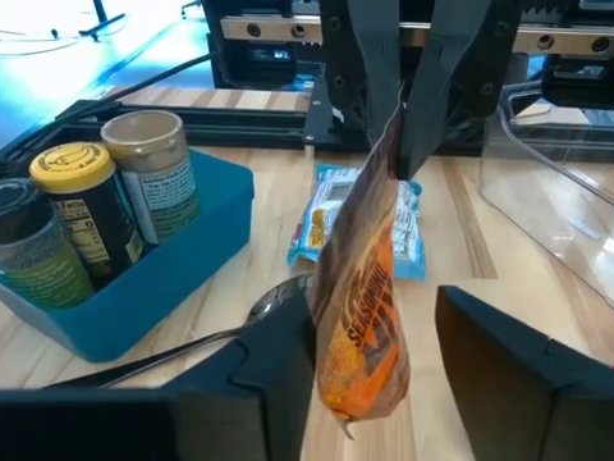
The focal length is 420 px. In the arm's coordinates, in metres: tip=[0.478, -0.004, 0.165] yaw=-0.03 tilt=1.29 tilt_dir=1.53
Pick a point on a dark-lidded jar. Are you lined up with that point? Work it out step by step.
Dark-lidded jar: pixel (8, 218)
Where the gripper would land if it went straight down: (383, 307)
Offset right in the image ~ -0.210 m
Offset up in the image ~ 0.126 m
Image right, in the arm's axes = (cos(yaw), sin(yaw)) = (cos(-0.03), sin(-0.03)) = (1.000, -0.030)
Image up, in the arm's axes = (-sin(yaw), cos(yaw)) = (0.030, 1.000)
Move = offset right * image right + offset up * image up = -0.210 * (1.000, -0.030) + 0.126 * (0.030, 1.000) = (-0.206, 0.132) m
New position = tip + move = (0.478, -0.004) + (-0.206, 0.132) = (0.272, 0.128) m
Distance to move = sqrt((-0.206)**2 + 0.132**2) = 0.245 m
Lined up (within 0.02 m)? 0.245 >= 0.02, so no
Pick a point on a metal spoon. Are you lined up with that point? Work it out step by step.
Metal spoon: pixel (105, 378)
Where the gripper would land if it went straight down: (383, 307)
Offset right in the image ~ -0.169 m
Offset up in the image ~ 0.089 m, after correcting for the viewing angle (in raw pixels, the point is below the landing spot)
Image right, in the arm's axes = (cos(yaw), sin(yaw)) = (cos(-0.03), sin(-0.03)) = (1.000, -0.030)
Image up, in the arm's axes = (-sin(yaw), cos(yaw)) = (0.030, 1.000)
Move = offset right * image right + offset up * image up = -0.169 * (1.000, -0.030) + 0.089 * (0.030, 1.000) = (-0.166, 0.094) m
New position = tip + move = (0.478, -0.004) + (-0.166, 0.094) = (0.312, 0.090) m
Distance to move = sqrt((-0.166)**2 + 0.094**2) = 0.191 m
Lined up (within 0.02 m)? 0.191 >= 0.02, so no
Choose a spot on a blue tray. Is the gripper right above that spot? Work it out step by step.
Blue tray: pixel (96, 328)
Where the gripper would land if it went straight down: (383, 307)
Offset right in the image ~ -0.165 m
Offset up in the image ~ 0.098 m, after correcting for the viewing angle (in raw pixels, the point is below the landing spot)
Image right, in the arm's axes = (cos(yaw), sin(yaw)) = (cos(-0.03), sin(-0.03)) = (1.000, -0.030)
Image up, in the arm's axes = (-sin(yaw), cos(yaw)) = (0.030, 1.000)
Move = offset right * image right + offset up * image up = -0.165 * (1.000, -0.030) + 0.098 * (0.030, 1.000) = (-0.162, 0.103) m
New position = tip + move = (0.478, -0.004) + (-0.162, 0.103) = (0.316, 0.099) m
Distance to move = sqrt((-0.162)**2 + 0.103**2) = 0.192 m
Lined up (within 0.02 m)? 0.192 >= 0.02, so no
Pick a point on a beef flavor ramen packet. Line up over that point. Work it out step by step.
Beef flavor ramen packet: pixel (335, 177)
Where the gripper would land if it went straight down: (383, 307)
Offset right in the image ~ -0.018 m
Offset up in the image ~ 0.287 m
Image right, in the arm's axes = (cos(yaw), sin(yaw)) = (cos(-0.03), sin(-0.03)) = (1.000, -0.030)
Image up, in the arm's axes = (-sin(yaw), cos(yaw)) = (0.030, 1.000)
Move = offset right * image right + offset up * image up = -0.018 * (1.000, -0.030) + 0.287 * (0.030, 1.000) = (-0.009, 0.288) m
New position = tip + move = (0.478, -0.004) + (-0.009, 0.288) = (0.469, 0.284) m
Distance to move = sqrt((-0.009)**2 + 0.288**2) = 0.288 m
Lined up before moving (within 0.02 m)? 0.288 >= 0.02, so no
